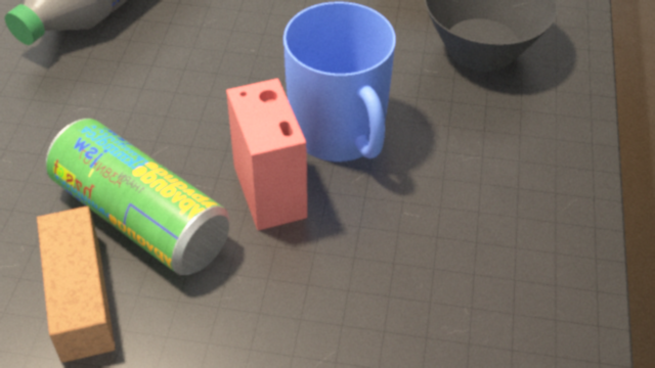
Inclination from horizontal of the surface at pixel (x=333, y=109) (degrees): 89
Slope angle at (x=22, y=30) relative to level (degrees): 90
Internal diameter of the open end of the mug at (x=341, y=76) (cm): 8
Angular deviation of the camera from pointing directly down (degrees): 40
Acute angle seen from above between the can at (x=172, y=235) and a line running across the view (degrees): 39
